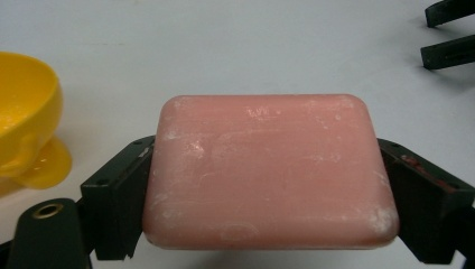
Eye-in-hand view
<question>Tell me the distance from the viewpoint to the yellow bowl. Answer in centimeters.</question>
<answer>roughly 11.9 cm</answer>
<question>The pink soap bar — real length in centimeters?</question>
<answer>roughly 7.1 cm</answer>
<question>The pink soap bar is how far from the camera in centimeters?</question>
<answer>roughly 7.0 cm</answer>
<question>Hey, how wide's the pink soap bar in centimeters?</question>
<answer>roughly 4.8 cm</answer>
